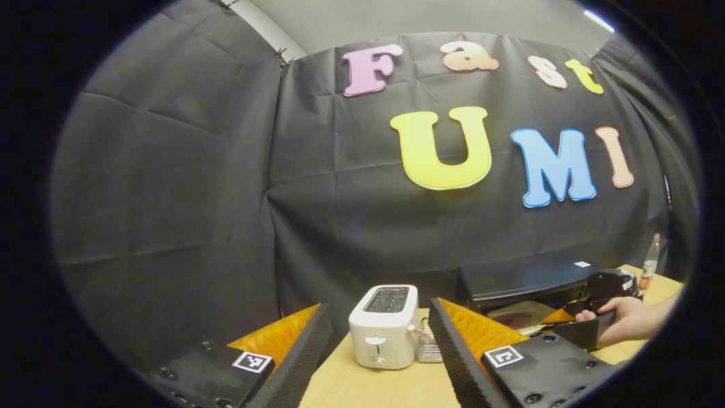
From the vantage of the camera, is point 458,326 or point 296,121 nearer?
point 458,326

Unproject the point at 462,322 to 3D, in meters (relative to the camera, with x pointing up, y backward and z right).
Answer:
(-0.080, -0.102, 0.058)

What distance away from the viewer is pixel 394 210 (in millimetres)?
697

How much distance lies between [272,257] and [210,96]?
2.426 feet

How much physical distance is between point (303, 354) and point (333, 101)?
992 millimetres

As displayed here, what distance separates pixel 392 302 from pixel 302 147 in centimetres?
69.7

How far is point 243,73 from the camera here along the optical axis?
718mm

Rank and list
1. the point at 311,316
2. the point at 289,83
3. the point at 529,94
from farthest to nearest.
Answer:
the point at 289,83
the point at 529,94
the point at 311,316

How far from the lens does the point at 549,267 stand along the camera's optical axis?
0.37m

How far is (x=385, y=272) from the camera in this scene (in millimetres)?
702

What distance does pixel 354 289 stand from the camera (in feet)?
2.45

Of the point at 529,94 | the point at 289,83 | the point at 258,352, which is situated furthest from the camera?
the point at 289,83

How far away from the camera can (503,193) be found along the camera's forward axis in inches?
24.06

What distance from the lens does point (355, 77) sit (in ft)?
2.85

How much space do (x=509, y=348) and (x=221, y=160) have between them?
82.1 centimetres

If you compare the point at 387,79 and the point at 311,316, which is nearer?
the point at 311,316

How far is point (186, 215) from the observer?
48.4 cm

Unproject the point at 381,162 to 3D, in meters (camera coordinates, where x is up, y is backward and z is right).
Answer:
(0.163, -0.735, 0.062)

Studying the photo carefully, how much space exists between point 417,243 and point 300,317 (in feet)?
1.96

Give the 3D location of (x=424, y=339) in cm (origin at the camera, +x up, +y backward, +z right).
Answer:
(-33.5, -38.0, 13.2)

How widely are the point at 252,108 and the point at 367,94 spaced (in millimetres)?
495

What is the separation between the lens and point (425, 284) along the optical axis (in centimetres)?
66.6

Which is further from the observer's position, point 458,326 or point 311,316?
point 311,316
